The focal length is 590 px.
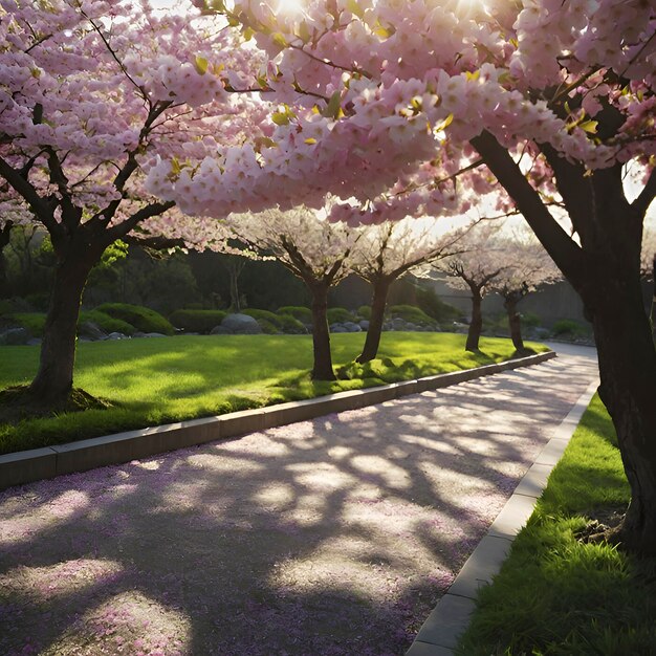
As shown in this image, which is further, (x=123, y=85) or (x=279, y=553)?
(x=123, y=85)

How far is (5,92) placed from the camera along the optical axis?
6.47 m

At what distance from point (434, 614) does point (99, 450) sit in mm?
4353

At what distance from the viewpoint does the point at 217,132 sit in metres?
9.52

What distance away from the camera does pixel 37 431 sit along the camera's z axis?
6.42 meters

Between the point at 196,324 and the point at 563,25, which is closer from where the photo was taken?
the point at 563,25

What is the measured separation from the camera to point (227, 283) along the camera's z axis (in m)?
37.9

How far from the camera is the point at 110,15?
320 inches

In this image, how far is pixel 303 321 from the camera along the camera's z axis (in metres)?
36.0

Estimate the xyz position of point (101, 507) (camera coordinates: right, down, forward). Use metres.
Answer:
(-1.95, 1.54, 5.08)

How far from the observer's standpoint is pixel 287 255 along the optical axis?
15.1m

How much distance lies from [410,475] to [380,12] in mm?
5040

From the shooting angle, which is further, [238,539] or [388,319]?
[388,319]

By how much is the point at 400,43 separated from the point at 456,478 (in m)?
4.96

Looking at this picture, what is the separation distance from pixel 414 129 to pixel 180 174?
162 cm

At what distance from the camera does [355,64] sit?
3.13 meters

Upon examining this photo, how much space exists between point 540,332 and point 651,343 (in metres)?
42.4

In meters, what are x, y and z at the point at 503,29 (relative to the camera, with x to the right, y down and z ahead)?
(1.05, -1.79, 3.55)

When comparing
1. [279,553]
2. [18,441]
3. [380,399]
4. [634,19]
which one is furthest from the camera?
[380,399]

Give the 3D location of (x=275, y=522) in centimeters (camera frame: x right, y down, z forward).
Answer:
(-44, 161, 490)

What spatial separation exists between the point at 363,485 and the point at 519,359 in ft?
59.6

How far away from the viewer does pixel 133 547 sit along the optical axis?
4266 millimetres

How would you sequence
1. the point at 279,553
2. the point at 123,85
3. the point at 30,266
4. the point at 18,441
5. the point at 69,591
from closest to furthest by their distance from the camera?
the point at 69,591 < the point at 279,553 < the point at 18,441 < the point at 123,85 < the point at 30,266
